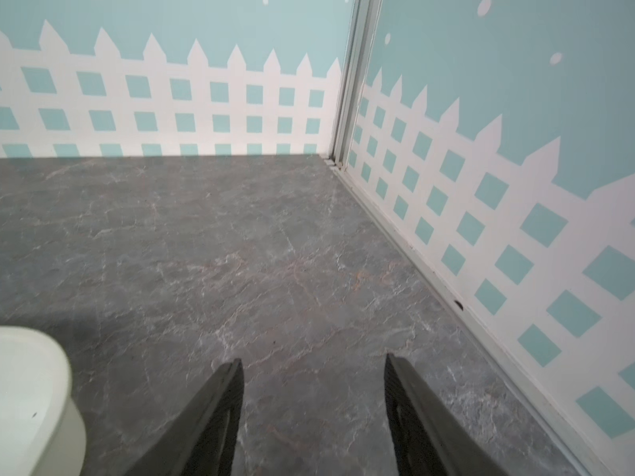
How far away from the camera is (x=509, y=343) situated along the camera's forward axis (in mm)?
284

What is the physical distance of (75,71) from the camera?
0.38m

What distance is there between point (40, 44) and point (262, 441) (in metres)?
0.54

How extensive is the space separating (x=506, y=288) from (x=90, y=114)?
24.42 inches

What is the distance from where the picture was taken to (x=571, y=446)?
216mm

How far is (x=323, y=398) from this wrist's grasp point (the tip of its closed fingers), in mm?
119

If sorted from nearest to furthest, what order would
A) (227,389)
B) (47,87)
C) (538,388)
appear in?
(227,389) < (538,388) < (47,87)

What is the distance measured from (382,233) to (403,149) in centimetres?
12.9

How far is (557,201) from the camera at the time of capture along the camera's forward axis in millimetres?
231

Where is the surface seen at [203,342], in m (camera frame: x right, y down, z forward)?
(-0.092, 0.078, 0.215)

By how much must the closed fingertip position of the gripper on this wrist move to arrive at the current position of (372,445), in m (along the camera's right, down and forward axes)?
(0.037, 0.080, 0.085)

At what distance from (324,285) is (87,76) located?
0.46 metres

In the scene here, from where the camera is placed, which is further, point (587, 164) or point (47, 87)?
point (47, 87)

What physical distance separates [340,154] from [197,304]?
42.8 centimetres

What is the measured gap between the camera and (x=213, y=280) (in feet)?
0.86

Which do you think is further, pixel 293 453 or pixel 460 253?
pixel 460 253

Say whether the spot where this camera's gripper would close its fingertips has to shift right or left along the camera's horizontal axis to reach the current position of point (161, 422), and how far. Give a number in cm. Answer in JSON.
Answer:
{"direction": "left", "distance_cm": 9.8}

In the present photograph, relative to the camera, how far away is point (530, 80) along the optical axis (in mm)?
238

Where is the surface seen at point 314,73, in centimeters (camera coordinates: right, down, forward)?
(-0.7, -29.2, 50.0)

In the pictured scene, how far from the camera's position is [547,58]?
0.23 meters

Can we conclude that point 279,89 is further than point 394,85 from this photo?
Yes

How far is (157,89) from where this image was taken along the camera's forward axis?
42.9 cm

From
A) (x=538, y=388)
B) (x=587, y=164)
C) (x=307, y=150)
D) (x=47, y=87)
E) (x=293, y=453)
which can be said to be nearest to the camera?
(x=293, y=453)

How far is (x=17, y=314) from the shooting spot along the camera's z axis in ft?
0.69

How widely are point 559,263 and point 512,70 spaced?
17.1cm

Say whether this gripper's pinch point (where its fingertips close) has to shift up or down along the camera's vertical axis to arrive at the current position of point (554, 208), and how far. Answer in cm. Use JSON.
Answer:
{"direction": "up", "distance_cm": 7.2}

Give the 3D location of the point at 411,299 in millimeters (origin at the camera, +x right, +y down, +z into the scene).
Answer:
(99, 60, 285)
